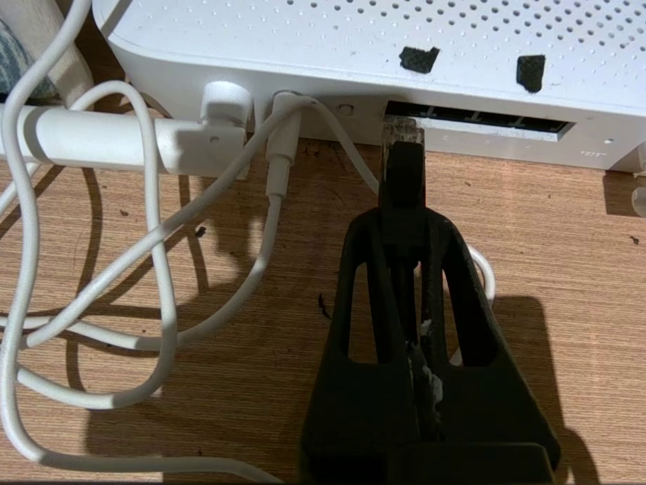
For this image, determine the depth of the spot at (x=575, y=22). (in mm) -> 120
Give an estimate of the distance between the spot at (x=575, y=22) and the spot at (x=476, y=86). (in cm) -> 3.6
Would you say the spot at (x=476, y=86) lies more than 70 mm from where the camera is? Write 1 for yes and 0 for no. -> 1
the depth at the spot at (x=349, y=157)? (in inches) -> 5.3
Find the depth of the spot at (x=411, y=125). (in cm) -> 11.2
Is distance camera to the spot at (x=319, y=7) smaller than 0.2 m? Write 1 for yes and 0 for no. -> 1
